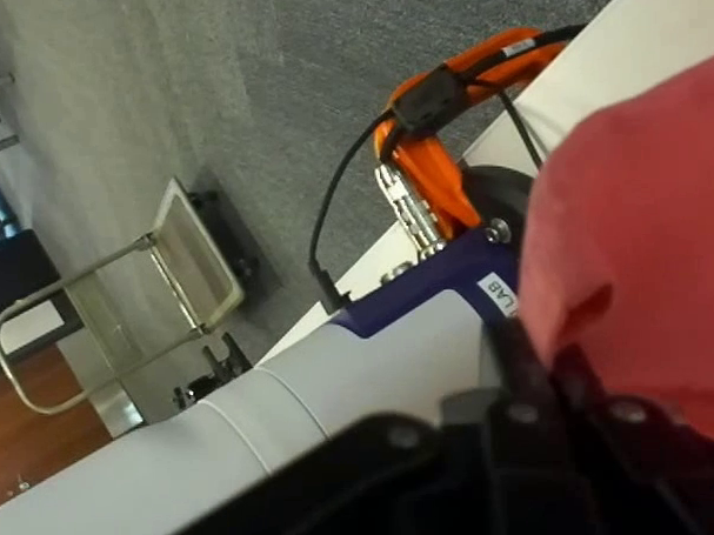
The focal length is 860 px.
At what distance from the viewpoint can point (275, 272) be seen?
108.32 inches

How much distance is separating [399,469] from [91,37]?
324.6cm

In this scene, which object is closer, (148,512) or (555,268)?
(555,268)

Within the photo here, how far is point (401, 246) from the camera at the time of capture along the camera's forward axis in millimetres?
564

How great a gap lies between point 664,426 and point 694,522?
31mm

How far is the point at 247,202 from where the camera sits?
2.676 metres

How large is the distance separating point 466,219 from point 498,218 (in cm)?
2.2

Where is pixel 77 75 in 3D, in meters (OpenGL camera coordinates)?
(-1.097, 0.753, -3.392)

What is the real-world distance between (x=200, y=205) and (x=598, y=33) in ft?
8.834

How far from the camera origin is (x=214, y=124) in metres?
2.597

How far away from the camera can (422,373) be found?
40.6 centimetres

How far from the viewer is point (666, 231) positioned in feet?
0.608

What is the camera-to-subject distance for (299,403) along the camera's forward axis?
15.19 inches

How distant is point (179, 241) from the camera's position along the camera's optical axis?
2925mm

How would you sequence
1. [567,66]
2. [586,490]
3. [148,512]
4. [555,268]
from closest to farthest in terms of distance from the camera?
[586,490], [555,268], [148,512], [567,66]

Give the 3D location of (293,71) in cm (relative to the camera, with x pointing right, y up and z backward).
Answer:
(-15.4, 47.8, -209.9)

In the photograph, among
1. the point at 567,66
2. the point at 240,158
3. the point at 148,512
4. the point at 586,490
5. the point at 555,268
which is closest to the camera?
the point at 586,490

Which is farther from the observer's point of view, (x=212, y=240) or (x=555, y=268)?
(x=212, y=240)

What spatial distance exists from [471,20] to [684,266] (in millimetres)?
1426

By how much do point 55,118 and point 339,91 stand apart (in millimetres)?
2333

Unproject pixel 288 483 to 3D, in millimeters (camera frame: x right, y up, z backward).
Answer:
(-9, -27, -110)

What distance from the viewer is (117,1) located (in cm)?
276.0

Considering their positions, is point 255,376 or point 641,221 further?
point 255,376
